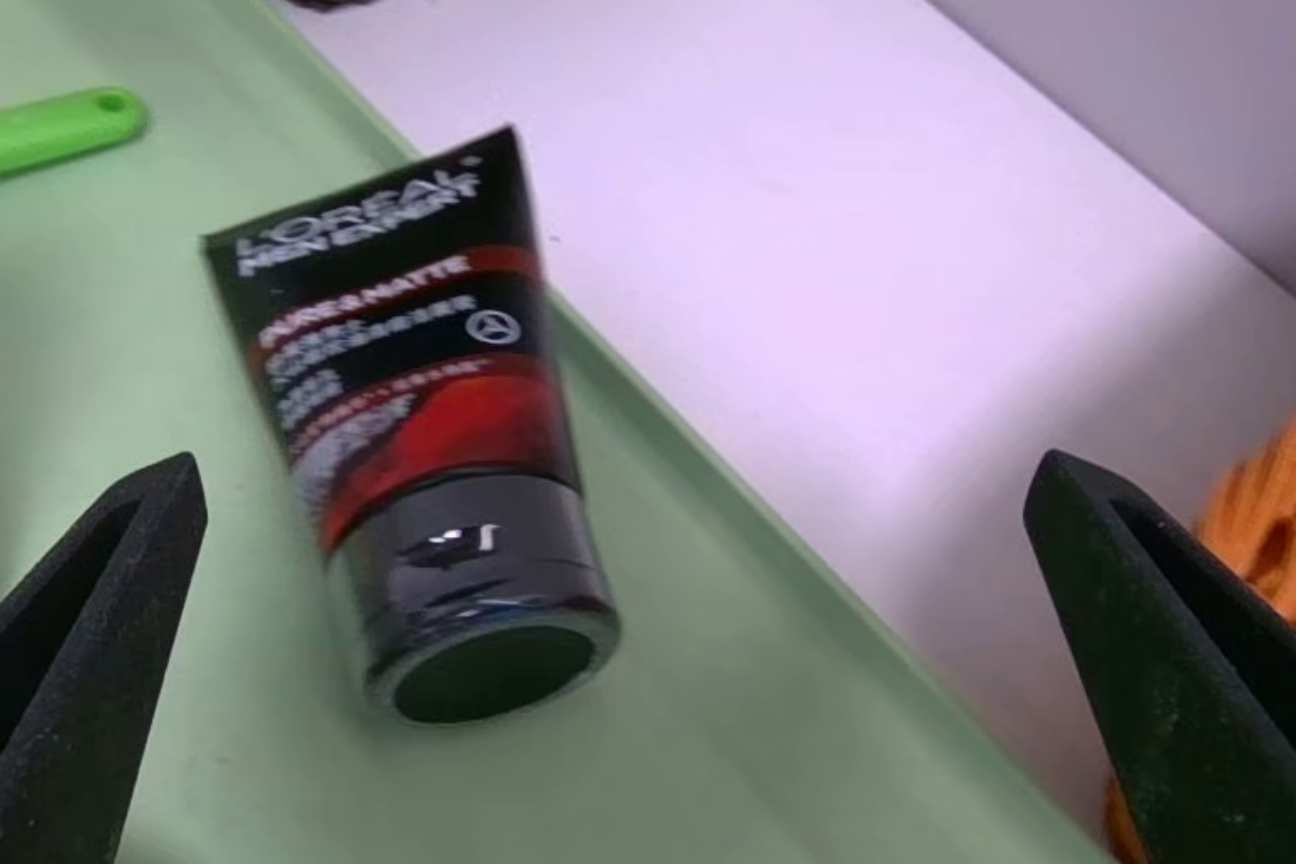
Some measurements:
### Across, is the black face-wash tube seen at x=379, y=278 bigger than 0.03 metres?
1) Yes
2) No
1) Yes

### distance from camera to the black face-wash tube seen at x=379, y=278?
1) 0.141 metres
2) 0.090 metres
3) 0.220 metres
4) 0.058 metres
3) 0.220 metres

